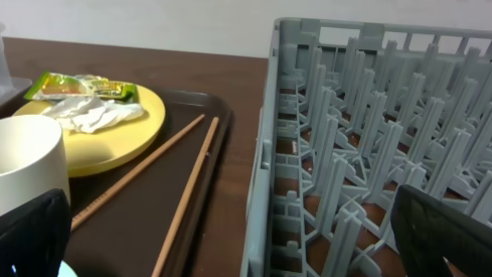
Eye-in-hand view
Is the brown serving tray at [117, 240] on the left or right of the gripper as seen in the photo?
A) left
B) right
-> A) left
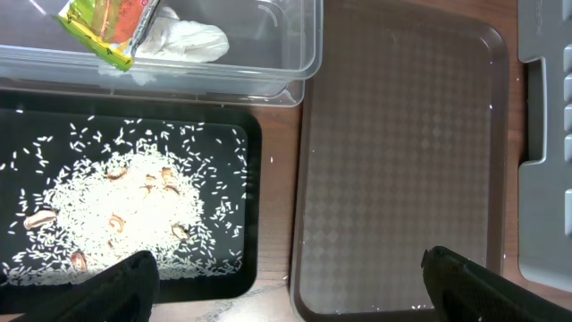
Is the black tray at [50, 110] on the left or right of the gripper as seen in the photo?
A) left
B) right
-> A) left
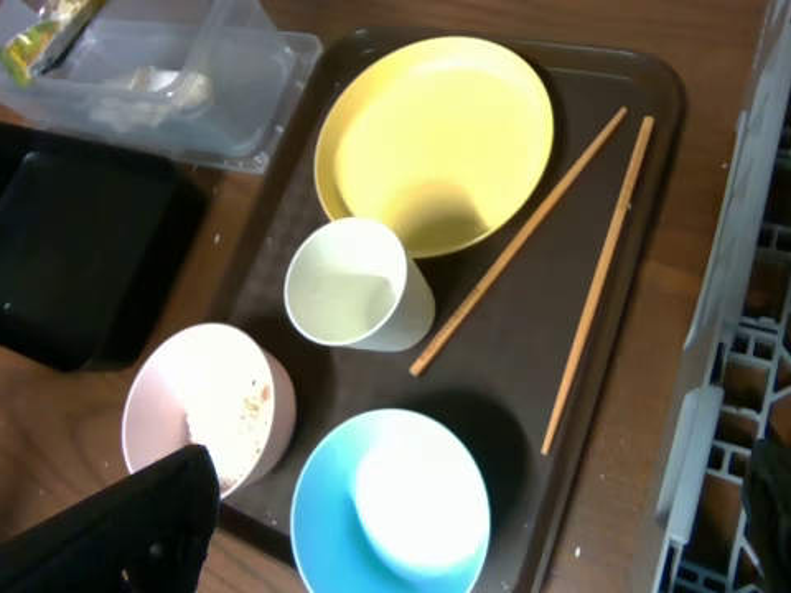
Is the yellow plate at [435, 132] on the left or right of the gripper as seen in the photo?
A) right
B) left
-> B) left
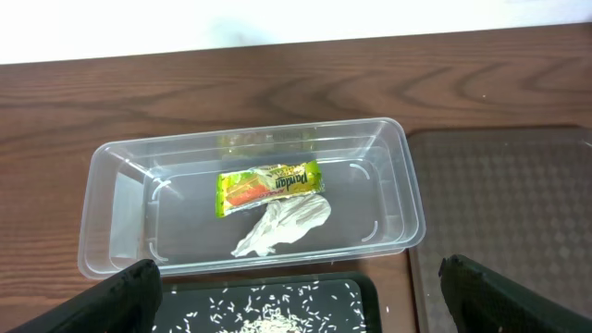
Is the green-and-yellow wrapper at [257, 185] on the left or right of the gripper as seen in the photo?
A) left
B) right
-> A) left
